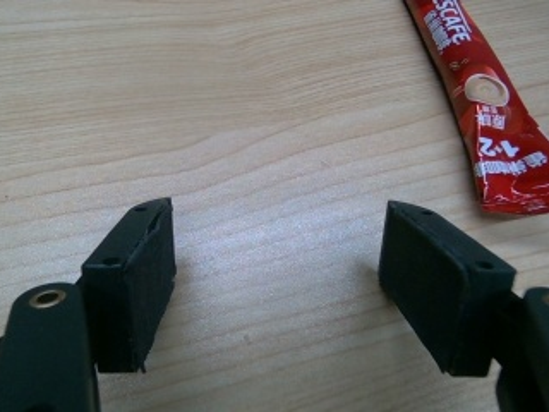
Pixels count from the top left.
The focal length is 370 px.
range the red stick seen at (498, 121) to point (24, 126) - 6.6 inches
the red stick seen at (498, 121) depth estimate - 5.2 inches
depth to point (482, 320) - 2.7 inches
depth of point (239, 150) - 5.2 inches
Distance (point (482, 320), point (239, 150)) - 3.5 inches
point (416, 155) depth (from camera) - 5.4 inches
viewer distance to point (24, 126) - 5.1 inches
